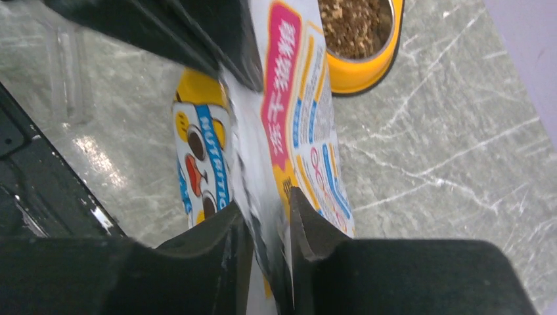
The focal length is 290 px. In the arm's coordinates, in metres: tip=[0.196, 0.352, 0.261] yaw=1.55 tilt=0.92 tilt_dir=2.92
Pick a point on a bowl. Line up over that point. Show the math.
Bowl: pixel (356, 75)
Going straight down, the gripper lands at: (233, 174)
Offset right in the image ≈ 0.173 m
Offset up in the image ≈ 0.143 m
Image right, in the arm's axes = (cos(yaw), sin(yaw)) = (cos(1.55), sin(1.55)) = (0.021, 1.000)
Image up, in the arm's axes = (-sin(yaw), cos(yaw)) = (-1.000, 0.021)
Move = offset right × image right + offset up × image up = 0.173 × (0.021, 1.000) + 0.143 × (-1.000, 0.021) = (-0.139, 0.176) m
Goal = tip + move = (0.196, 0.352) + (-0.139, 0.176) = (0.057, 0.528) m
Distance to move = √((-0.139)² + 0.176²) = 0.224 m
Lined up to begin with (within 0.02 m)? 0.224 ≥ 0.02, so no
